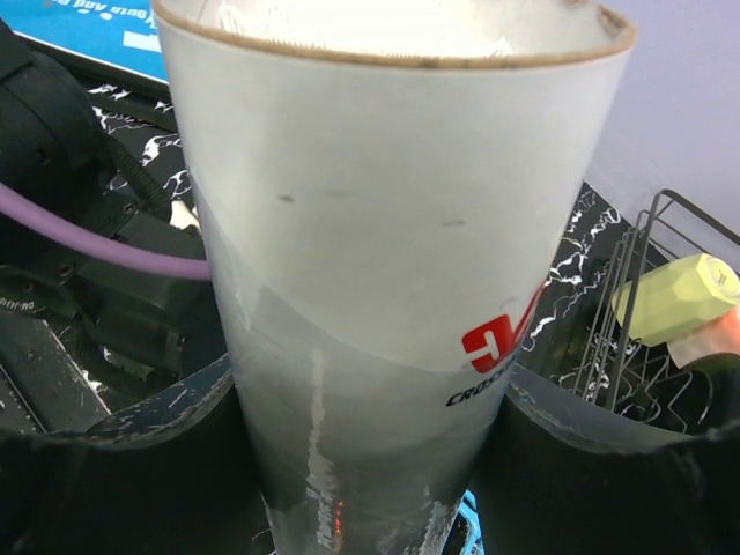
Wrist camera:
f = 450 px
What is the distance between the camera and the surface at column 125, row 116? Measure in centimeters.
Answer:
Approximately 50.5 cm
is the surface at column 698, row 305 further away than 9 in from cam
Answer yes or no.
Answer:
Yes
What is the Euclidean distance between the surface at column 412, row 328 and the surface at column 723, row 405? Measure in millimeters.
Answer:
Approximately 481 mm
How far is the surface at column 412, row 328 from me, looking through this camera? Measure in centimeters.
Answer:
Approximately 6.2 cm
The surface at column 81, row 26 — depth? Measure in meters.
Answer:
Approximately 0.524 m
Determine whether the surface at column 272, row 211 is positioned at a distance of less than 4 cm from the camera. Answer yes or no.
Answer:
No
